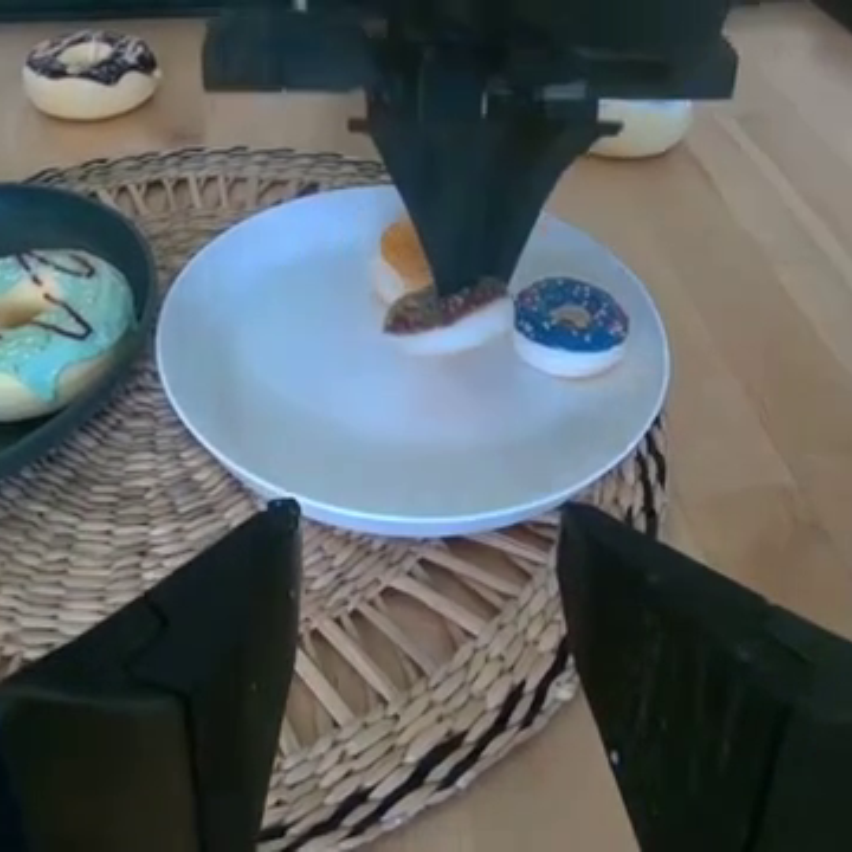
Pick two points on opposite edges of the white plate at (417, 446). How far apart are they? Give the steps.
Physical size ≈ 18.8 cm
Edge pixels: (158, 321), (657, 409)
Size in the image = sqrt((657 - 158)^2 + (409 - 321)^2) = 507 px
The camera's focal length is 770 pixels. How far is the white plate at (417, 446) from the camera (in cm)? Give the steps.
Depth = focal length * physical size / size in the image = 770 * 18.8 / 507 = 28.6 cm
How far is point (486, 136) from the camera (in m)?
0.245
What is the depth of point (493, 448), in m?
0.276
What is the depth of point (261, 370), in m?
0.305
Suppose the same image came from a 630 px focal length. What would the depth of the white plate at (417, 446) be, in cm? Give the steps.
Depth = focal length * physical size / size in the image = 630 * 18.8 / 507 = 23.4 cm
